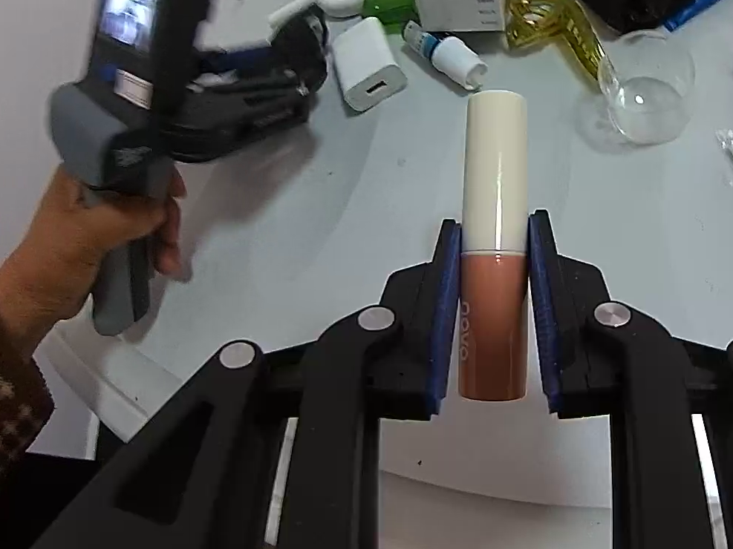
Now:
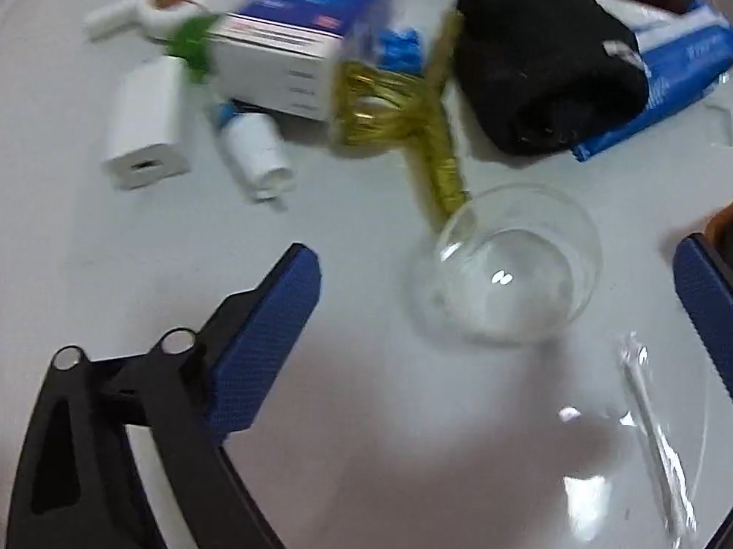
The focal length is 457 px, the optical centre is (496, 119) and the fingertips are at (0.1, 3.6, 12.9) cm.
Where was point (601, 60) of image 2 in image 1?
out of view
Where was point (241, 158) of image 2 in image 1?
[452, 63]
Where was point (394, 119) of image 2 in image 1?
[545, 24]
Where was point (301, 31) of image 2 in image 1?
out of view
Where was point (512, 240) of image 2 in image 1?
[638, 83]
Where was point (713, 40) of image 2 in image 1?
out of view
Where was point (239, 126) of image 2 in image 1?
[445, 44]
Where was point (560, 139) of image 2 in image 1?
[654, 15]
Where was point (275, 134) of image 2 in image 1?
[467, 48]
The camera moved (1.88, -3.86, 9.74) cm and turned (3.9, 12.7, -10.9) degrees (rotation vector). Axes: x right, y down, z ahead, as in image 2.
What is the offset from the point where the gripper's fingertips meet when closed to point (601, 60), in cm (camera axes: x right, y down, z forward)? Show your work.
Match in image 1: out of view, so can't triangulate
Depth ~ 17.2 cm
Right of the camera ~ 4.1 cm
Down from the camera ~ -2.3 cm
From the fingertips = (right, down, depth) - fingertips = (4.1, -2.3, 17.2) - (0.1, 3.6, 12.9) = (4.0, -5.9, 4.3) cm
Between the fingers? no
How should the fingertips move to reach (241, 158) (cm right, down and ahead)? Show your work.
Match in image 1: (452, 63)
Lens distortion: too large to triangulate
Depth ~ 15.5 cm
Right of the camera ~ -9.8 cm
Down from the camera ~ 1.5 cm
From the fingertips = (right, down, depth) - fingertips = (-9.8, 1.5, 15.5) - (0.1, 3.6, 12.9) = (-9.9, -2.1, 2.6) cm
Between the fingers? no
